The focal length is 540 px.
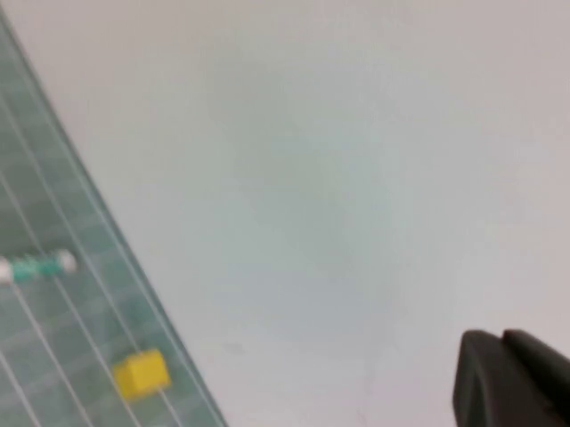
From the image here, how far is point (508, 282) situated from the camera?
0.367 meters

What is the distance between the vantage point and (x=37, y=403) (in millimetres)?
489

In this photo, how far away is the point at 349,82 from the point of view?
1.300 ft

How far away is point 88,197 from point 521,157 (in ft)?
1.532

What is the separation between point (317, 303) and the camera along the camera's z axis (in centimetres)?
47.6

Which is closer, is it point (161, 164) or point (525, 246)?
point (525, 246)

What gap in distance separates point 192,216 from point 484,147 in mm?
295

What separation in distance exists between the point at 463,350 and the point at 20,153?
0.587 m

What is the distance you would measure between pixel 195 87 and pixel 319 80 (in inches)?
5.31

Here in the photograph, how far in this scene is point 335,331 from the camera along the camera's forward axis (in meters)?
0.472

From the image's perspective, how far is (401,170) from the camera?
39.0 cm

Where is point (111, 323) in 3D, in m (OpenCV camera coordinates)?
(-0.175, 0.109, 0.570)

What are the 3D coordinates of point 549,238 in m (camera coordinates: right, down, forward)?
(0.172, 0.012, 0.343)

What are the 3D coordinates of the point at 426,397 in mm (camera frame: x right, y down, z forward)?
(119, 142, 435)

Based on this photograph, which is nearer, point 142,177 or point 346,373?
point 346,373

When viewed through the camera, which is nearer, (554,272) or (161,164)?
(554,272)

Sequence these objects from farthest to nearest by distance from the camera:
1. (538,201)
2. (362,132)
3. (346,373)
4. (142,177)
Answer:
(142,177), (346,373), (362,132), (538,201)

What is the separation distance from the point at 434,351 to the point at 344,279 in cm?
8.9

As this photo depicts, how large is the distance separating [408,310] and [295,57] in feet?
0.708

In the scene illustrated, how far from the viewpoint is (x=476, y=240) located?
37.1cm

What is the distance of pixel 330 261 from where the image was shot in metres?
0.454

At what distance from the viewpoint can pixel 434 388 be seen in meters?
0.428

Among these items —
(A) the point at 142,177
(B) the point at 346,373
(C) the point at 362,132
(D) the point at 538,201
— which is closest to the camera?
(D) the point at 538,201
